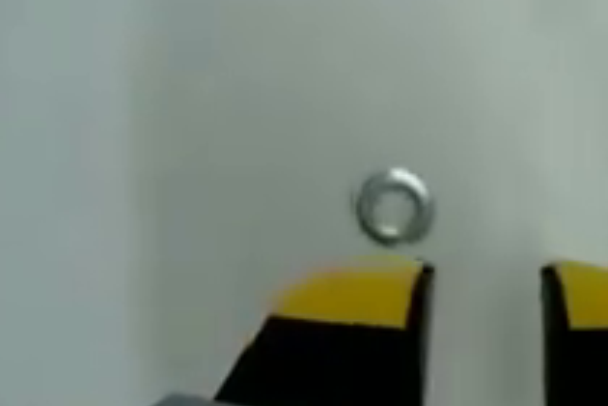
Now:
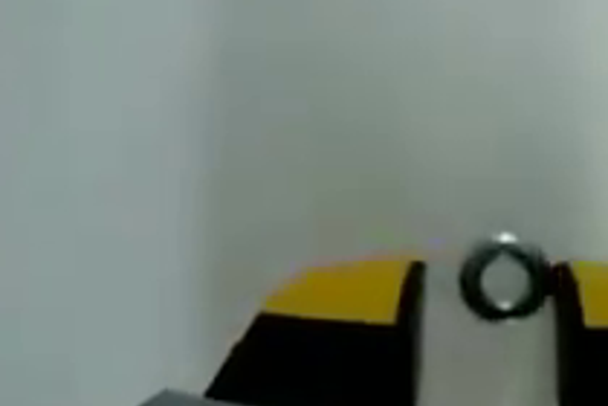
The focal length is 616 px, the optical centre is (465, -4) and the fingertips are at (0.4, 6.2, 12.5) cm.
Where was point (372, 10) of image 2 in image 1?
out of view
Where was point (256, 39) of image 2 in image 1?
[188, 11]
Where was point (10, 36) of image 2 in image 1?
out of view
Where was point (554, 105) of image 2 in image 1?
[438, 68]
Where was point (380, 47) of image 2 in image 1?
[293, 15]
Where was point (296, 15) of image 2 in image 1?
out of view
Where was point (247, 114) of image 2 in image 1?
[181, 73]
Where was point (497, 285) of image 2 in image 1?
[384, 213]
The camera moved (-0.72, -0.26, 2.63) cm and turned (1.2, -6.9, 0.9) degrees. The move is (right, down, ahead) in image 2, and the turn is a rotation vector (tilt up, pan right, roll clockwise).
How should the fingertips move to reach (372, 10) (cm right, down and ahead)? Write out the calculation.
In image 1: out of view, so can't triangulate
Depth by eye ≈ 14.1 cm
Right of the camera = (x - centre x) * depth / focal length = (372 - 465) * 14.1 / 616 = -2.1 cm
Down from the camera = (y - centre y) * depth / focal length = (10 - (-4)) * 14.1 / 616 = 0.3 cm
From the fingertips = (right, down, depth) - fingertips = (-2.1, 0.3, 14.1) - (0.4, 6.2, 12.5) = (-2.5, -5.9, 1.6) cm
Would the fingertips close on that exact spot? no
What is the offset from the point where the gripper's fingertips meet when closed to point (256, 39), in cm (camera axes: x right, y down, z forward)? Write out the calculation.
In image 1: (188, 11)
Lens distortion: too large to triangulate
Depth by eye ≈ 14.0 cm
Right of the camera ≈ -5.0 cm
Down from the camera ≈ 1.0 cm
From the fingertips = (right, down, depth) - fingertips = (-5.0, 1.0, 14.0) - (0.4, 6.2, 12.5) = (-5.4, -5.2, 1.5) cm
Would the fingertips close on that exact spot? no
